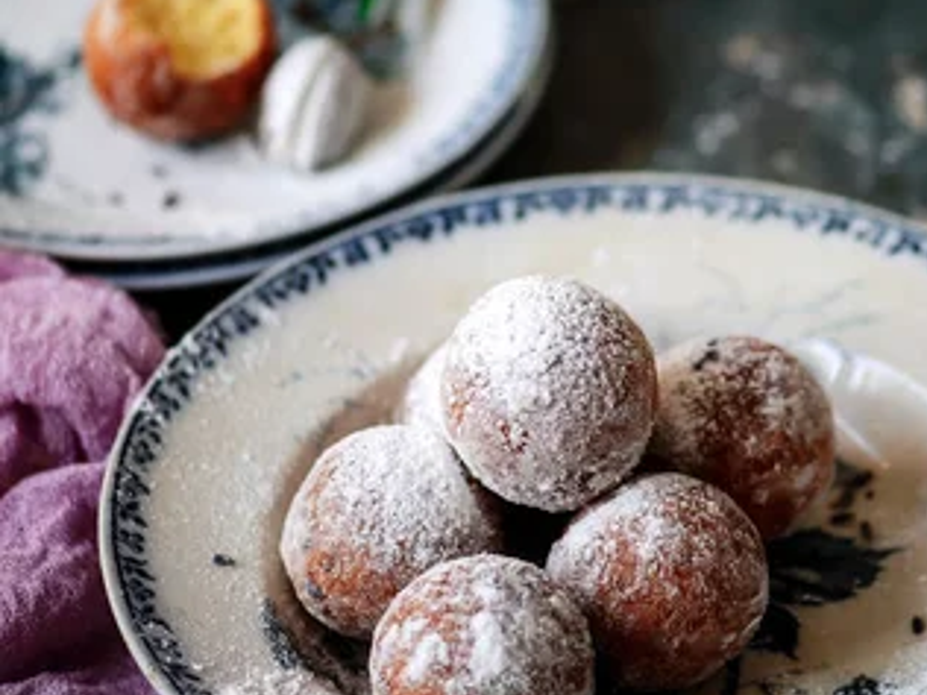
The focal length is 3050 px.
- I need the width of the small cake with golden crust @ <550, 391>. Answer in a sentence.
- The true width of the small cake with golden crust @ <550, 391> is 4.6 cm.
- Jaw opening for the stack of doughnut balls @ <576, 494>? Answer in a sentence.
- To grasp the stack of doughnut balls @ <576, 494>, the gripper must open about 10.4 cm.
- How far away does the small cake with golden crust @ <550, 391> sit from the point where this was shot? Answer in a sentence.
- The small cake with golden crust @ <550, 391> is at a depth of 59.6 cm.
